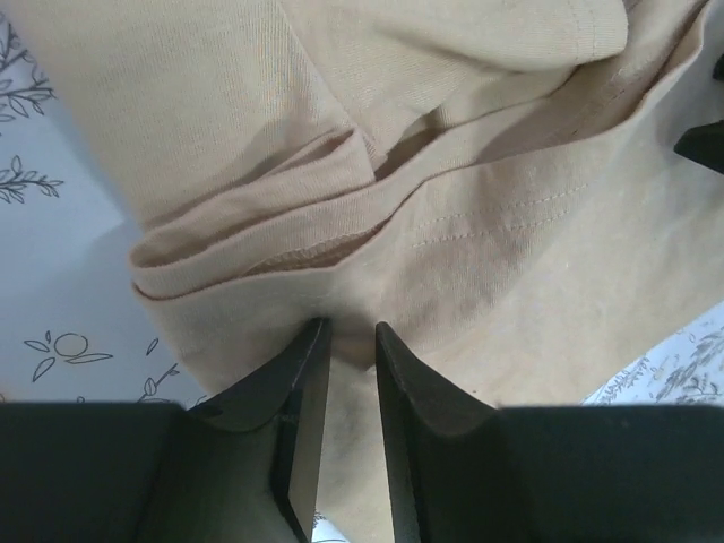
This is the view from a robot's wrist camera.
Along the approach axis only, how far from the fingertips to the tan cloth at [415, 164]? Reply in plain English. Roughly 2.8 cm ahead of the tips.
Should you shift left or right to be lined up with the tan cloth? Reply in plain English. I'm going with right.
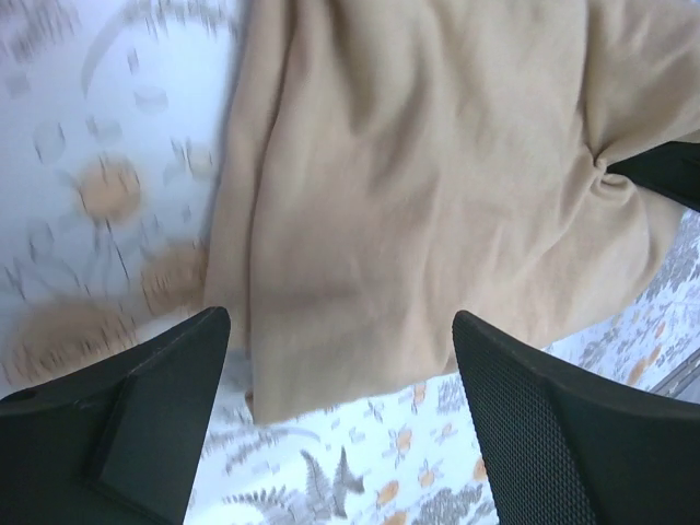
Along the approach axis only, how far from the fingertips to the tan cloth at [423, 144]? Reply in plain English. Roughly 6.7 cm ahead of the tips.
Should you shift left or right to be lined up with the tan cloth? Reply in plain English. I'm going with right.
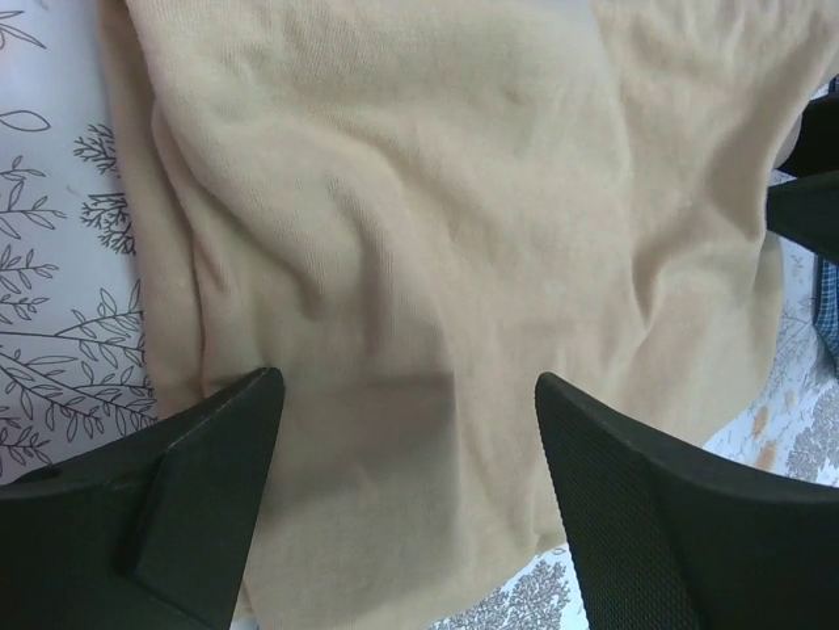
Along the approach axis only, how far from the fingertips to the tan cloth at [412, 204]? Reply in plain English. Roughly 5.2 cm ahead of the tips.
